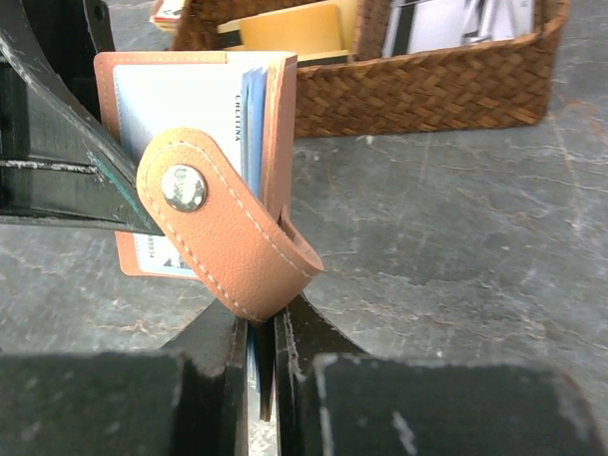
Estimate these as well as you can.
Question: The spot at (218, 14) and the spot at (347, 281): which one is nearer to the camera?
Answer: the spot at (347, 281)

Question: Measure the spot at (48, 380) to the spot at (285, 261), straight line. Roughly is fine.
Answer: 6 cm

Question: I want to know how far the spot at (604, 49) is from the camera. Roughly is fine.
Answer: 29 cm

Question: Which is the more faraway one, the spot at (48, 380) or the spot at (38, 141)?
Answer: the spot at (38, 141)

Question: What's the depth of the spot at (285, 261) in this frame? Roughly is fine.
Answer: 9 cm

